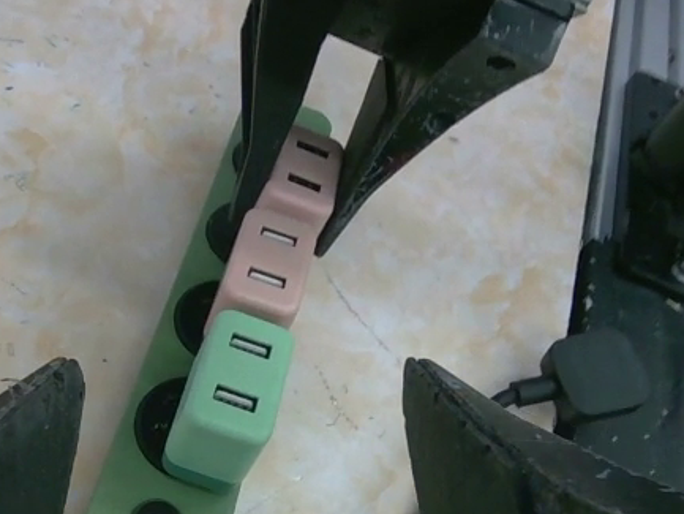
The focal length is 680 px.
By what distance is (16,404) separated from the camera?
10.5 centimetres

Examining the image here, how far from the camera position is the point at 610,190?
435mm

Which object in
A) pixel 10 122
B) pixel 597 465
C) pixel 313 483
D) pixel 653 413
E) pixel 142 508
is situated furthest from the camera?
pixel 653 413

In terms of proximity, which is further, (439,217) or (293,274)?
(439,217)

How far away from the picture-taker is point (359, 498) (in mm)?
264

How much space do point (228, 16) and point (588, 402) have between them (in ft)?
0.973

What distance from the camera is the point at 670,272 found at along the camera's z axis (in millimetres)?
396

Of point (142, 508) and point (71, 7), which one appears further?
point (71, 7)

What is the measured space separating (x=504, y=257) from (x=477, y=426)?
0.900ft

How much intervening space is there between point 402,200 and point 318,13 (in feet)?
0.636

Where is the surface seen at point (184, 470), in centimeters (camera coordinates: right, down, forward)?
(-4.8, 6.5, 20.0)

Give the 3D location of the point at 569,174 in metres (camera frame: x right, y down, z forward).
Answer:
(0.134, -0.049, 0.437)

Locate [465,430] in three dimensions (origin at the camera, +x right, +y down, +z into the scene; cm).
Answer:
(1.9, 2.7, 11.0)

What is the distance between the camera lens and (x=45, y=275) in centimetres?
27.2

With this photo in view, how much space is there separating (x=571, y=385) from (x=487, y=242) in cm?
10.2

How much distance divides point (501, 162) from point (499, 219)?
4.8cm

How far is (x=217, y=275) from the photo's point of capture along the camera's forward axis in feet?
0.878

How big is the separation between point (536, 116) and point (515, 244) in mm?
120

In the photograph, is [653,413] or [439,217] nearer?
[653,413]

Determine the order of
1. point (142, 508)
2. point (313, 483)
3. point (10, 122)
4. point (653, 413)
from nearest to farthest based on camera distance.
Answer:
point (142, 508) → point (313, 483) → point (10, 122) → point (653, 413)

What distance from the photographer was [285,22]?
192mm

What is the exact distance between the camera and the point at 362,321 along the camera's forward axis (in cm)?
31.7

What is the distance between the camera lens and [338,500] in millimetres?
261
